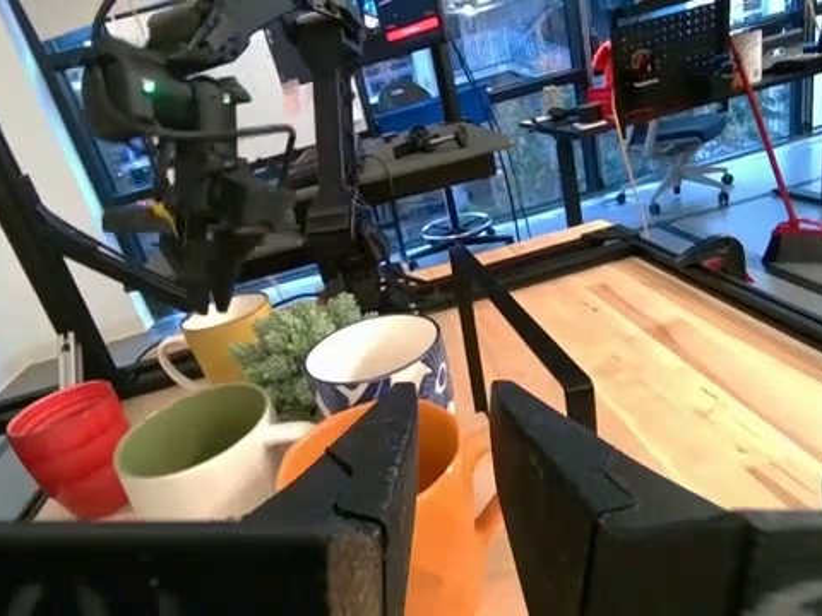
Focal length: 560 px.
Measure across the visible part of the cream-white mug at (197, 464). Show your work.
Physical size: about 9.0 cm
Edges: (129, 498), (281, 423)
Size in the image = sqrt((281 - 129)^2 + (498 - 423)^2) = 169 px
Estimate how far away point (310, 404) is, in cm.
41.8
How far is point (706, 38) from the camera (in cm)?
224.3
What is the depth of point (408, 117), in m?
3.114
